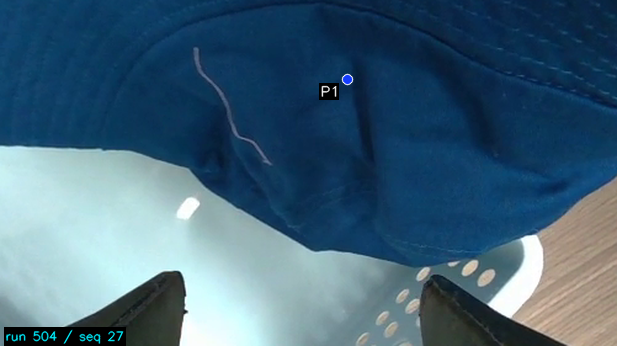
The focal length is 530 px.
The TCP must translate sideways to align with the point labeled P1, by 15 millimetres to the right.
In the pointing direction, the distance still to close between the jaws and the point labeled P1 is 49 millimetres.
